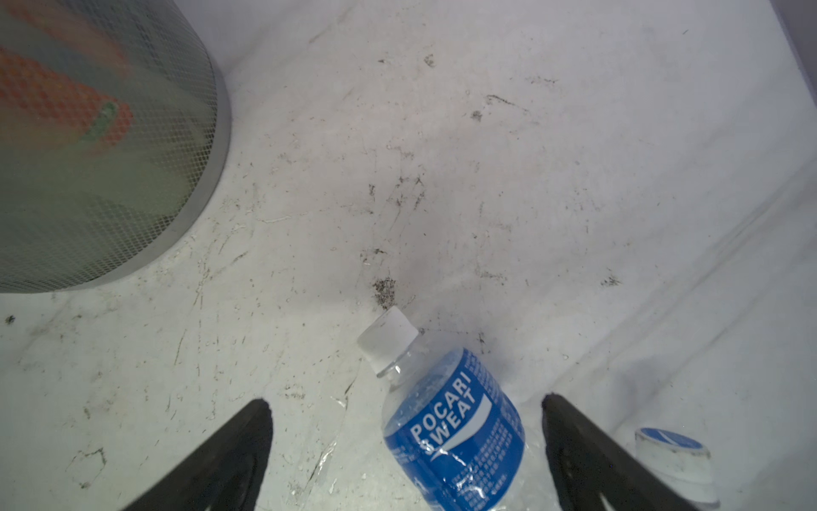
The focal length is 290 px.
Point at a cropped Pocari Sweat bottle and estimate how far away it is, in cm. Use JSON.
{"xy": [452, 424], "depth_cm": 12.7}
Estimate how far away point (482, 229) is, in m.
0.204
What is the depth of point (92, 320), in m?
0.195
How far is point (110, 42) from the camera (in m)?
0.123
